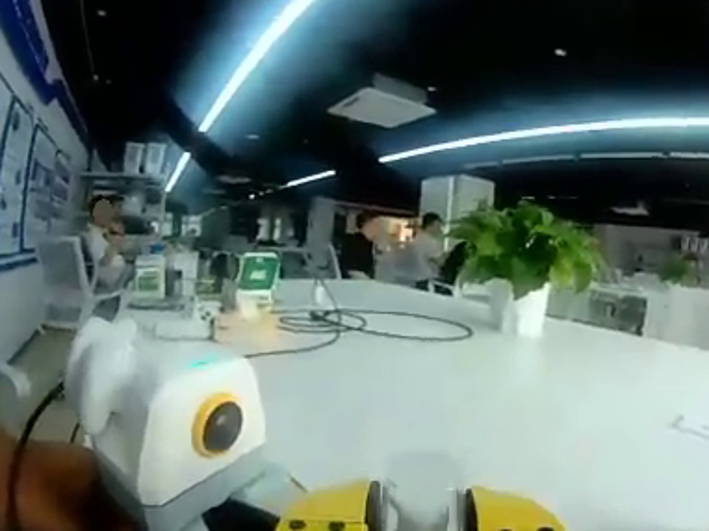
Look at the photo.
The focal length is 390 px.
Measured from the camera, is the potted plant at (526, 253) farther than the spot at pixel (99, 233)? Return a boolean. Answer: False
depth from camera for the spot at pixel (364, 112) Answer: ~4.12 m
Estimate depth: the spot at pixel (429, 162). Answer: ~5.21 m
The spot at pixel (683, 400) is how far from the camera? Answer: ~0.39 m
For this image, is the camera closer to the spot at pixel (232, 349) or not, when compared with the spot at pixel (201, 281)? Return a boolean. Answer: True
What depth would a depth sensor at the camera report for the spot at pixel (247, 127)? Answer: ~4.85 m
